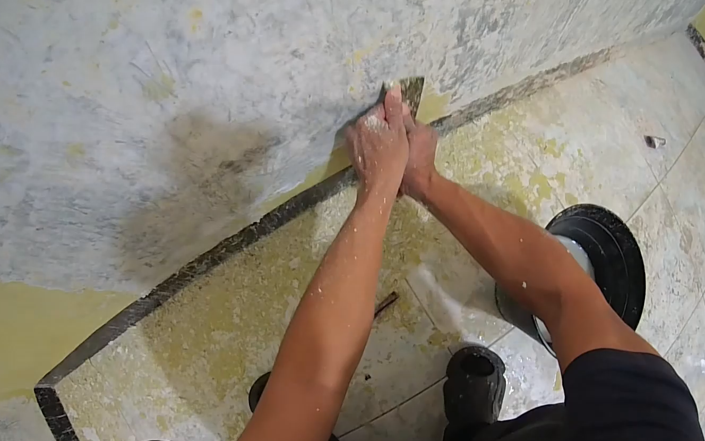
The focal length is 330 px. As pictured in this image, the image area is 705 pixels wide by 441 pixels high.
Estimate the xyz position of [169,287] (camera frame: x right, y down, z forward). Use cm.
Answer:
(-37.4, 13.0, 58.2)

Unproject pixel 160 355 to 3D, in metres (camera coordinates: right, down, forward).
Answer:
(-0.437, 0.295, 0.597)

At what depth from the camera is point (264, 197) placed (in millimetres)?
492

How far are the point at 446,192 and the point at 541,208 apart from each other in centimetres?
38.1

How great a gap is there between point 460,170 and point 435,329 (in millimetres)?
325

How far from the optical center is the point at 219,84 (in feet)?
0.807

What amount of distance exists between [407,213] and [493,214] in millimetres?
298

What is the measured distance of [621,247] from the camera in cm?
39.4

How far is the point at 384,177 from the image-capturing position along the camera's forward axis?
1.240 feet

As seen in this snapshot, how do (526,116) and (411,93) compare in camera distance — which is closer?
(411,93)

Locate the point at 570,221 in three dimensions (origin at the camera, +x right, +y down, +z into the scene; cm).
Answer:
(35.9, -0.6, 45.1)

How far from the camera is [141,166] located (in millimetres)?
269

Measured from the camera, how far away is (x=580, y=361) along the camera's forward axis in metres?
0.193

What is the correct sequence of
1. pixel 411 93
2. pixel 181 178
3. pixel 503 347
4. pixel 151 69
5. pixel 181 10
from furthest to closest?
1. pixel 503 347
2. pixel 411 93
3. pixel 181 178
4. pixel 151 69
5. pixel 181 10

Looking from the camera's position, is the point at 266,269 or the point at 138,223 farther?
the point at 266,269

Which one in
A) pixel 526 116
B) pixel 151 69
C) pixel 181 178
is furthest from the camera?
pixel 526 116

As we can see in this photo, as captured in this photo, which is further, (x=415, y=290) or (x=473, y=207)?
(x=415, y=290)

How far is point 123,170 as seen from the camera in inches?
10.09

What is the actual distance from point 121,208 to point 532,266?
448 mm

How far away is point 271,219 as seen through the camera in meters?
0.587

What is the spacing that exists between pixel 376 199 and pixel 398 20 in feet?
0.659

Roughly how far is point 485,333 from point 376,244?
0.373 metres

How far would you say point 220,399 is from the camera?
1.888 feet
